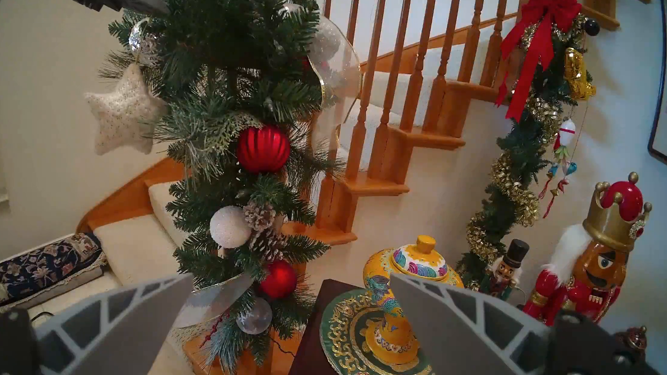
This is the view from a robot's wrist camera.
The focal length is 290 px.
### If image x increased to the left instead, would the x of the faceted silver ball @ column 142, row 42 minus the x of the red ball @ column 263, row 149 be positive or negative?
Positive.

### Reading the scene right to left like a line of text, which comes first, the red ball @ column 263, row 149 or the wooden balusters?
The wooden balusters.

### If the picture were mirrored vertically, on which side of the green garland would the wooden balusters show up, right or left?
Right.

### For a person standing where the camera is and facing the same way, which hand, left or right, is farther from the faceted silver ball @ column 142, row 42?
Right.

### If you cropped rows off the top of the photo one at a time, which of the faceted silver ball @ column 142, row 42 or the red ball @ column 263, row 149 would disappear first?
The faceted silver ball.

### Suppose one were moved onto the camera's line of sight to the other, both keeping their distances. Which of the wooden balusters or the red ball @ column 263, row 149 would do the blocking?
The red ball.

